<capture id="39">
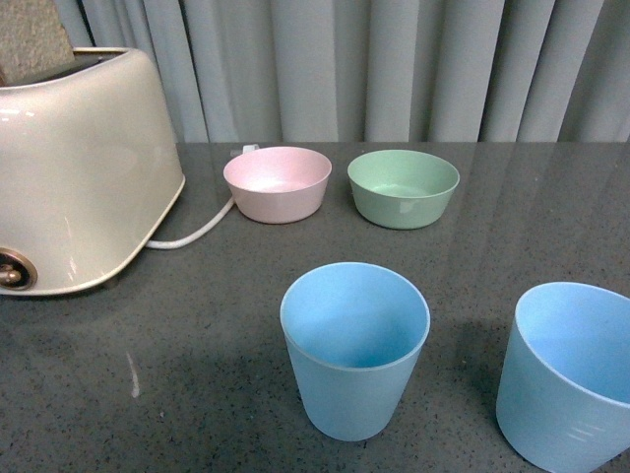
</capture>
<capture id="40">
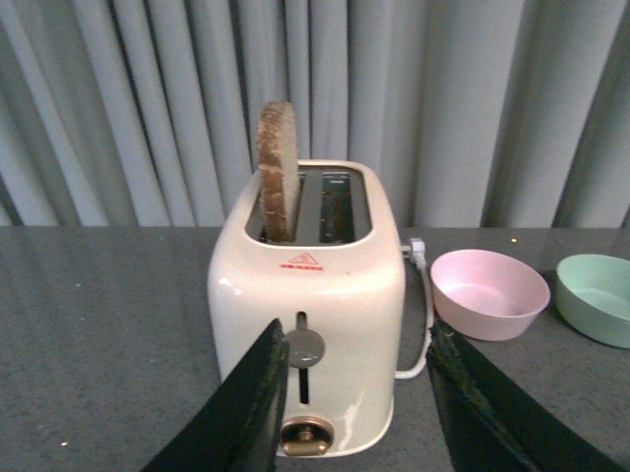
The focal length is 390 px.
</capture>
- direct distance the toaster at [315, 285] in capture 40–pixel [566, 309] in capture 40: 32.6 cm
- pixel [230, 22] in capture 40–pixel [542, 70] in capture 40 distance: 39.5 cm
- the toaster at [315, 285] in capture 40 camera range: 21.9 cm
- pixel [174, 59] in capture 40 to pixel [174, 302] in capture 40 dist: 29.5 cm
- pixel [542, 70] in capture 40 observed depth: 49.7 cm
